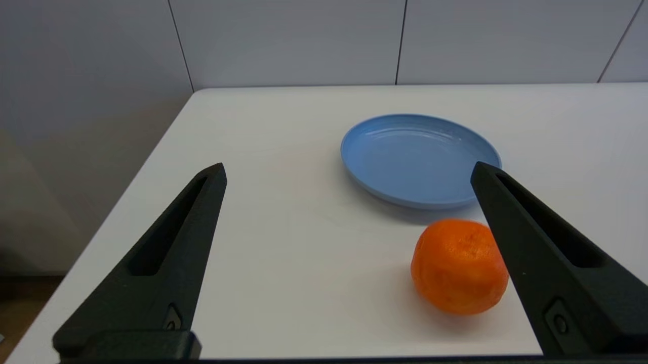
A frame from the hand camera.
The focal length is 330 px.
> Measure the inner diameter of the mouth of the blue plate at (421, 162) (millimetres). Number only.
186
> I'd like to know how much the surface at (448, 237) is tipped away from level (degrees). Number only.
18
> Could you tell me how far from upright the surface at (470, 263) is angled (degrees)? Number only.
62
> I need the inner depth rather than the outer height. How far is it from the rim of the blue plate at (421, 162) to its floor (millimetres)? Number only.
23
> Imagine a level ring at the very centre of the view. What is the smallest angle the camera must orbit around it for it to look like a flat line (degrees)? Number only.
40
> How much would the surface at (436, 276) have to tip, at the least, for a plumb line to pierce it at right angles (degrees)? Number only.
67
